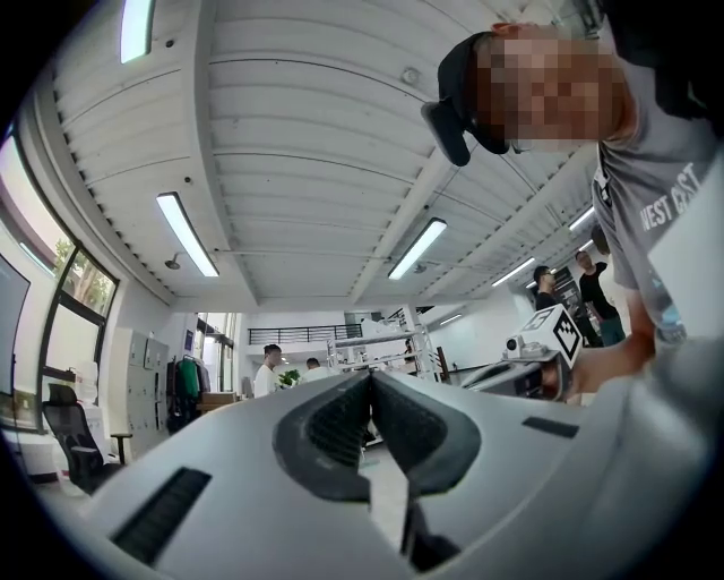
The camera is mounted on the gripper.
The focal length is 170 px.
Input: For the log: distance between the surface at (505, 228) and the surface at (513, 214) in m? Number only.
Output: 0.27
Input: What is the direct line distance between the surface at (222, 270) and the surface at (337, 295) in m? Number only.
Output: 2.23
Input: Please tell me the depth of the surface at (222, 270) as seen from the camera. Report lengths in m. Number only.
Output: 2.15
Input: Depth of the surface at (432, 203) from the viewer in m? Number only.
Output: 1.86
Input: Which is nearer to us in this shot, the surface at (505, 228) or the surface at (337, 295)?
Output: surface at (505, 228)
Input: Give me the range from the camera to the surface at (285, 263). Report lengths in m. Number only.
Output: 2.39
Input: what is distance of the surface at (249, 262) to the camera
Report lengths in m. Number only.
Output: 2.17
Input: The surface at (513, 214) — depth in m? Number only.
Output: 2.13
